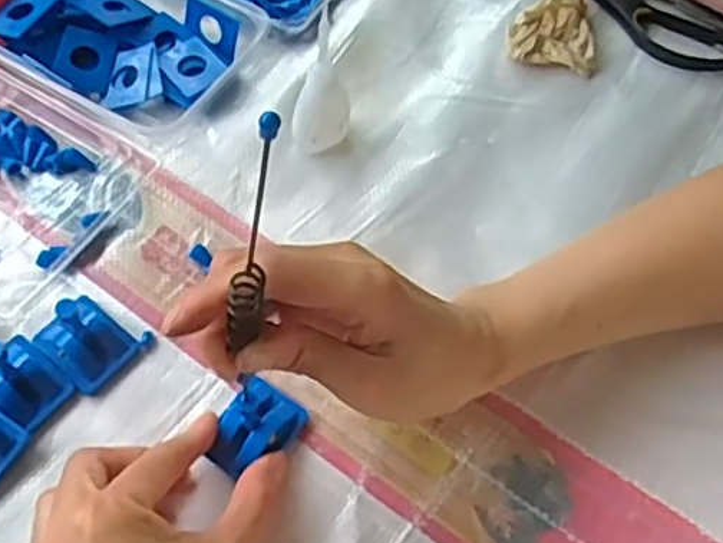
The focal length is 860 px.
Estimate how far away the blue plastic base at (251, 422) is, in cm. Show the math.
Endpoints: (282, 392), (226, 475)
Actual size ~ 4.6 cm
Size in pixels = sqrt((282 - 226)**2 + (475 - 392)**2) = 100 px
Distance from the camera = focal length * actual size / size in pixels = 860 * 4.6 / 100 = 39.6 cm
